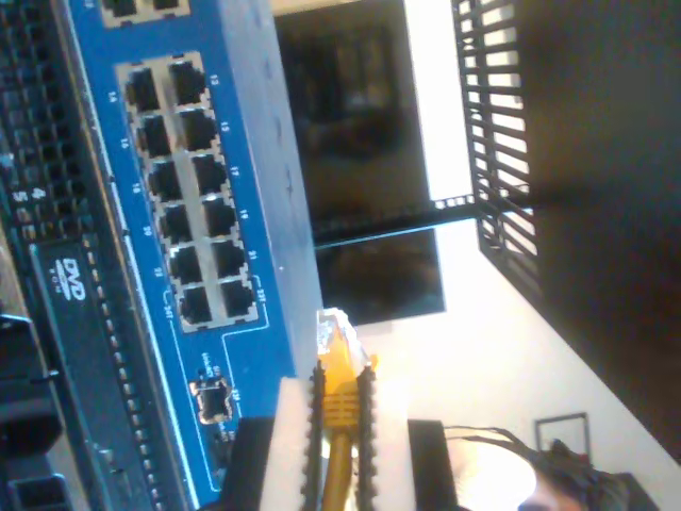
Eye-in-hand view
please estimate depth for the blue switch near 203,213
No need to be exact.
Approximately 21cm.
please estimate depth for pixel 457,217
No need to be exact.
Approximately 92cm.
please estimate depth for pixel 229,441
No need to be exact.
Approximately 23cm.
